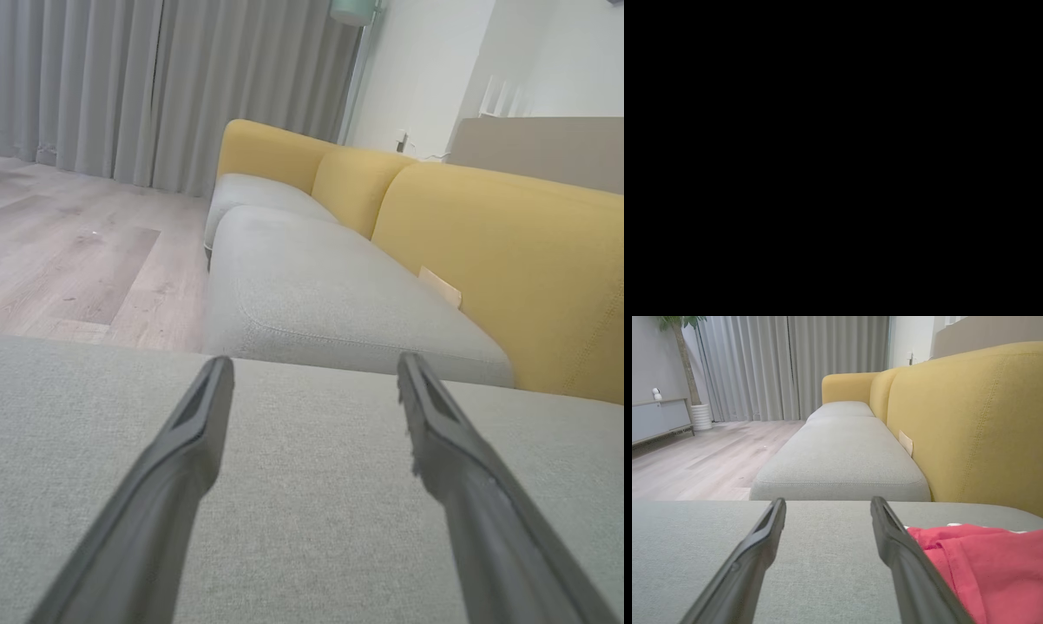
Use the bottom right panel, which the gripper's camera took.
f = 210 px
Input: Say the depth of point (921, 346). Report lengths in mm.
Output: Approximately 1831mm
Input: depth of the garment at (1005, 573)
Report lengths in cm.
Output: Approximately 19.2cm
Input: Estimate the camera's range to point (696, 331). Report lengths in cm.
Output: Approximately 330.8cm
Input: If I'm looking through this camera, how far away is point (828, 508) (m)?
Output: Approximately 0.414m
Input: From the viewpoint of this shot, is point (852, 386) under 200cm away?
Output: No
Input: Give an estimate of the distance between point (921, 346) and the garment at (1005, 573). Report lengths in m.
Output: Approximately 2.049m
